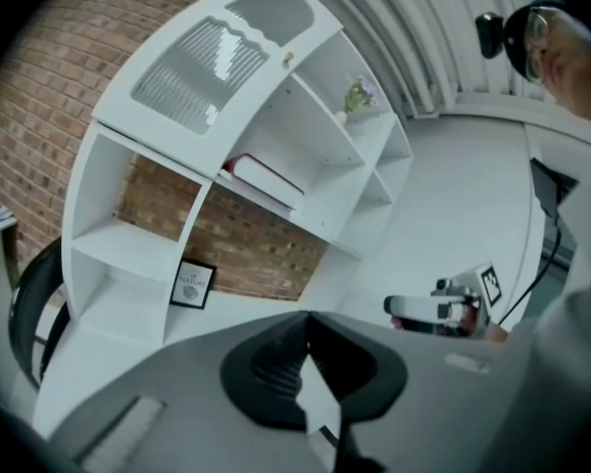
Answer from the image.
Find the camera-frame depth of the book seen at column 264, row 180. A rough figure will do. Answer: 12 in.
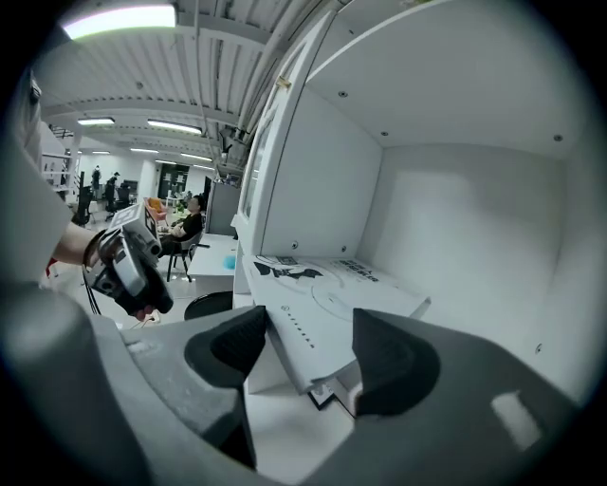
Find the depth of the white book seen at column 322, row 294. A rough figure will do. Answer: 5 in.
